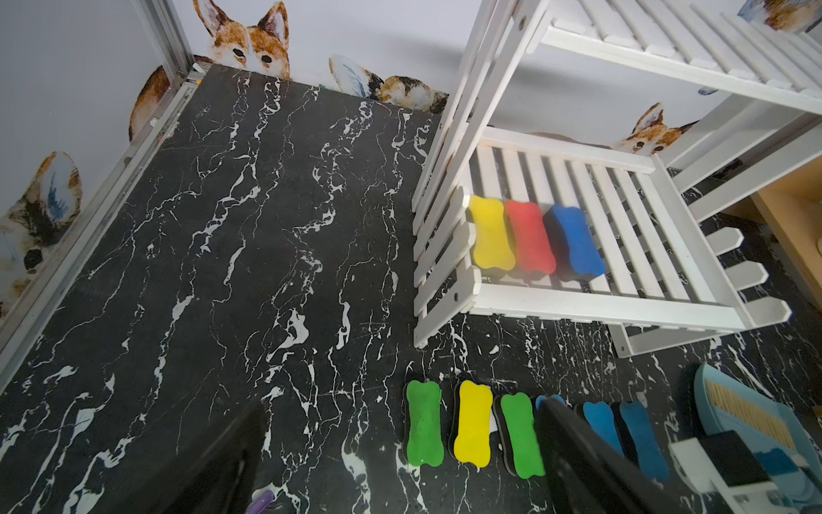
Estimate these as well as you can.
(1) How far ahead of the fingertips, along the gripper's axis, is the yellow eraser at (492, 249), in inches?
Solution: 6.0 in ahead.
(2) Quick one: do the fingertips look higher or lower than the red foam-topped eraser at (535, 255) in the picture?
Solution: The fingertips are lower in the picture.
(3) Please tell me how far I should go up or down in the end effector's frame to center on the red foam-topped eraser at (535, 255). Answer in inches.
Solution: Shift 1.0 in down.
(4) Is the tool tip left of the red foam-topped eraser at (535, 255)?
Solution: yes
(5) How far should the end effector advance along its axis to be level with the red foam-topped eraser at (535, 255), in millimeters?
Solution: About 155 mm.
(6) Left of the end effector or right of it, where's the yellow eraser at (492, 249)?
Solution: Right for the yellow eraser at (492, 249).
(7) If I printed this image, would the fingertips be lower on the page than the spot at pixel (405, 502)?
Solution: No.
